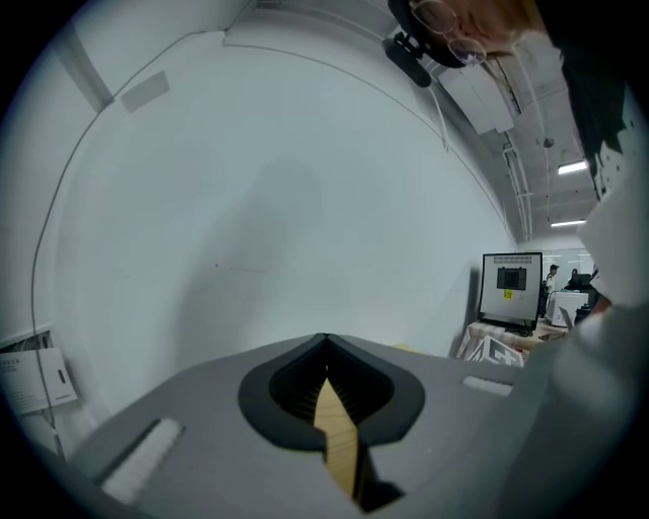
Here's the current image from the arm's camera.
Measured from the camera, the point at (x=206, y=285) is 34 cm away.
Going straight from the point at (x=206, y=285) to the point at (x=379, y=331) covers 59 cm.
Looking at the point at (x=182, y=256) and the point at (x=413, y=138), the one further back is the point at (x=413, y=138).
From the viewpoint of this photo, the point at (x=389, y=343) is 55 cm away.
Between the point at (x=421, y=293) and the point at (x=379, y=331), the one lying at greater depth is the point at (x=421, y=293).
The point at (x=380, y=233) sits 54 cm from the camera.
